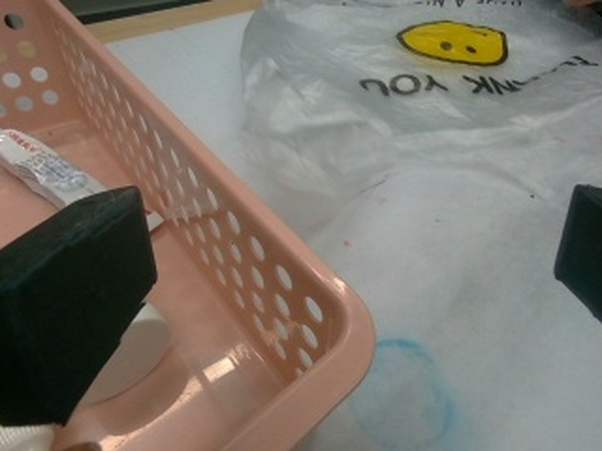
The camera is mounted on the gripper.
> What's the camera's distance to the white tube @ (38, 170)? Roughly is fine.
0.24 meters
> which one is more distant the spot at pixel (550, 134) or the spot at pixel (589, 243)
the spot at pixel (550, 134)
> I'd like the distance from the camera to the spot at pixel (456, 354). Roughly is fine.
0.19 meters
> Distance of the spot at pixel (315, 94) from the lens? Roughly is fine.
0.33 meters
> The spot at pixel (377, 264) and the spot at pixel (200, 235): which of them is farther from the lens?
the spot at pixel (377, 264)
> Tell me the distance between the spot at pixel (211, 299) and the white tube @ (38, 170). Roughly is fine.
0.13 meters
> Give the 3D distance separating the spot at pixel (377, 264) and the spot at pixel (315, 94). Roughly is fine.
0.17 meters
